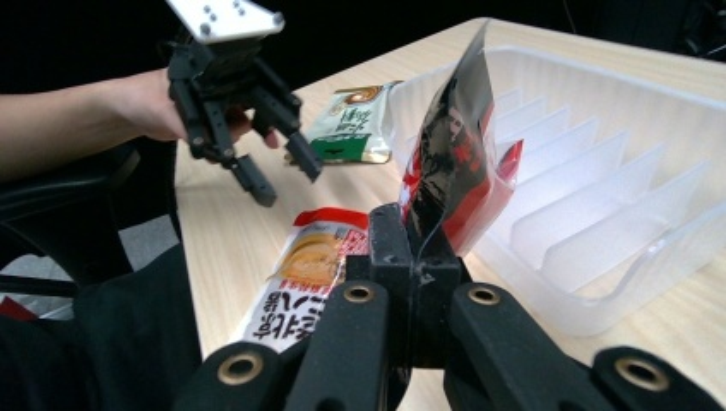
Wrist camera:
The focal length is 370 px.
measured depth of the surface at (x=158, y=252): 52.5 inches.
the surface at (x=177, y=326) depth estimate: 13.5 inches.
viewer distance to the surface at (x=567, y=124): 12.2 inches.
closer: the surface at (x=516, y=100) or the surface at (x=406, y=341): The surface at (x=406, y=341).
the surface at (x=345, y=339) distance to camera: 2.3 inches.
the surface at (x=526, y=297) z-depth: 9.3 inches.
